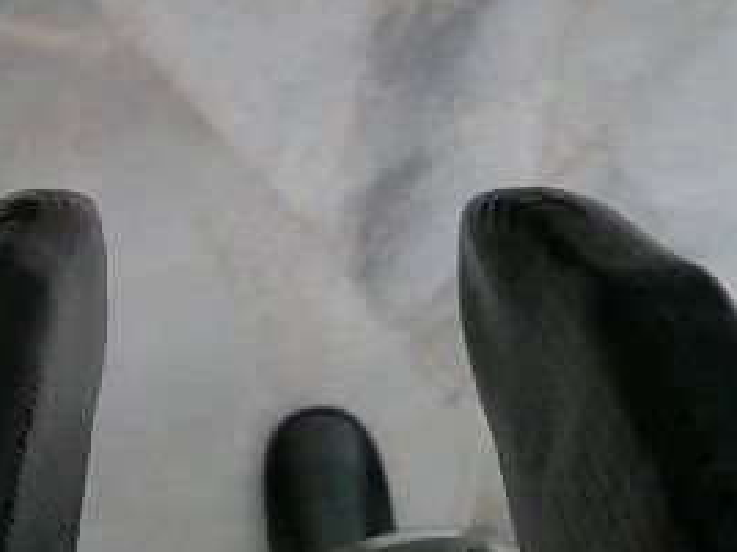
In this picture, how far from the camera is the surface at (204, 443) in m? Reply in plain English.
Somewhere near 0.659 meters.

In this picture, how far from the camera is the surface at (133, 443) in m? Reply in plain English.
Somewhere near 0.656 meters.

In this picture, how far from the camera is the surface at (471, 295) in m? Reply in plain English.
Somewhere near 0.106 meters.

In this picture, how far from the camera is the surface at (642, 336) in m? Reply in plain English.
Somewhere near 0.074 meters.

